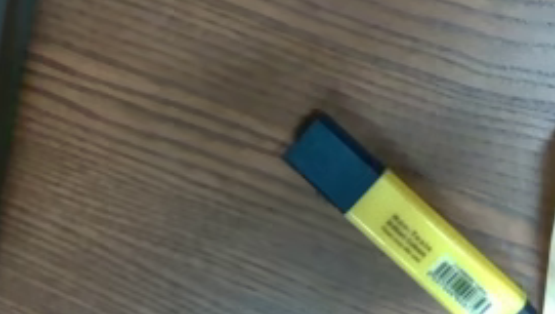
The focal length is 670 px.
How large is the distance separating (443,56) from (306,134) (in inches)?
2.42

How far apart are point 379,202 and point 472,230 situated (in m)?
0.042

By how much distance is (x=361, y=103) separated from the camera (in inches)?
10.34

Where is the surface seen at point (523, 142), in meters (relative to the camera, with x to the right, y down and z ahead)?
(0.096, -0.006, 0.250)

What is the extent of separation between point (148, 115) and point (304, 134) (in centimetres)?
7.0

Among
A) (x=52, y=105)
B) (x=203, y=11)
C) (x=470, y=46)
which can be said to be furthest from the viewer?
(x=52, y=105)

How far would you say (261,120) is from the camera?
273mm

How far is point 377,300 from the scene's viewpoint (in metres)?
0.273

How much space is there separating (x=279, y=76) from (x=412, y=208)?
0.074 metres

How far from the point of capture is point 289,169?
0.273m

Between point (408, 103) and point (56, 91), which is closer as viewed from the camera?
point (408, 103)

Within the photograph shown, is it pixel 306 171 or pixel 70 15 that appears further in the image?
pixel 70 15

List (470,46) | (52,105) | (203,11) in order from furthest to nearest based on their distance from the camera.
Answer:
(52,105) → (203,11) → (470,46)

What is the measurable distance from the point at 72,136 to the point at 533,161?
18.9 cm

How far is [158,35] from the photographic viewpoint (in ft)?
0.910

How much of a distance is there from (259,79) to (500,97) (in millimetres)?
96

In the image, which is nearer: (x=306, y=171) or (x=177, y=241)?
(x=306, y=171)

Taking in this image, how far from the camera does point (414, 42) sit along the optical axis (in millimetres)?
255

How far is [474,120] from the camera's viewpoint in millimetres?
254

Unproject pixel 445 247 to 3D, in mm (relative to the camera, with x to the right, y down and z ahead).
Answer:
(64, 34, 247)

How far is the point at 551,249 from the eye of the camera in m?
0.238

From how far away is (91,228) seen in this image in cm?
29.7

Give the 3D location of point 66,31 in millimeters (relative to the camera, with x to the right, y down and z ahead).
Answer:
(-85, -51, 286)
